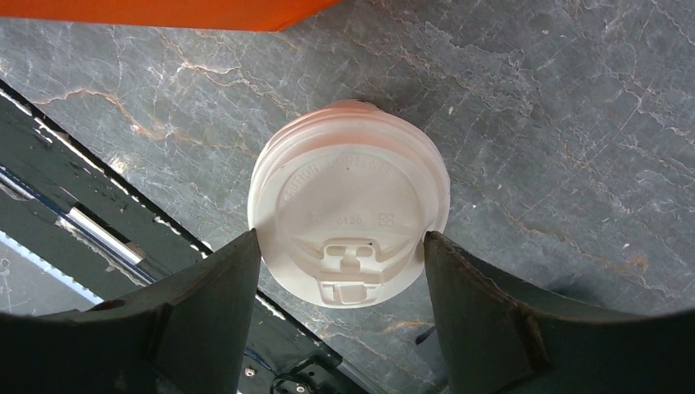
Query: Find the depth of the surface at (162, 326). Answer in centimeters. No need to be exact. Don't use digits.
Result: Seven centimetres.
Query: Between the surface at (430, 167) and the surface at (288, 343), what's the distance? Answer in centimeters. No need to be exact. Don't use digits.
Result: Twenty-eight centimetres.
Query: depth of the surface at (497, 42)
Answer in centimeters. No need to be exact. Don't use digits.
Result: Twenty-three centimetres.
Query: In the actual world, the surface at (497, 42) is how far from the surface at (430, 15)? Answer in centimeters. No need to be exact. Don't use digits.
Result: Five centimetres.
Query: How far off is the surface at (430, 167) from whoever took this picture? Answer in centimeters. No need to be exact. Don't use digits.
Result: Fourteen centimetres.
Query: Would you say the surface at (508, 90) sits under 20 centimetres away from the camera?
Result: No.
